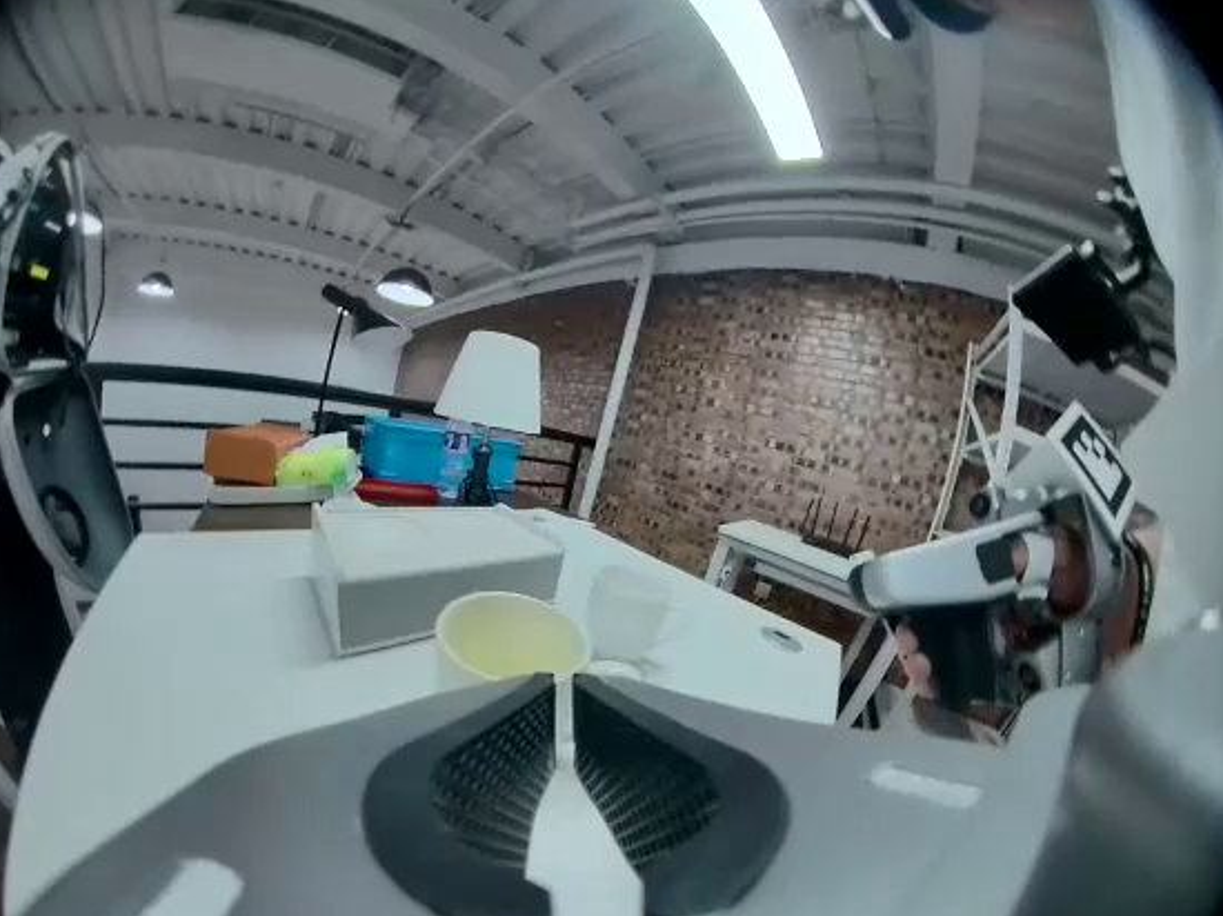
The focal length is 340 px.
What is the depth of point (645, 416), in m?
2.39
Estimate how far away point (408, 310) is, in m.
4.55
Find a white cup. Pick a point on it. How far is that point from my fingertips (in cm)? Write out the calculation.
Where the fingertips would meet: pixel (592, 664), depth ≈ 11.0 cm
White cup: pixel (630, 603), depth ≈ 28.3 cm
Forward = object depth − fingertip depth = 28.3 − 11.0 = 17.3 cm
Right of the fingertips ≈ 4.5 cm
Down from the fingertips ≈ 2.8 cm
Total distance = √(forward² + right² + down²) = √(17.3² + 4.5² + 2.8²) = 18.1 cm
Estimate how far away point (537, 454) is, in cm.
309.4
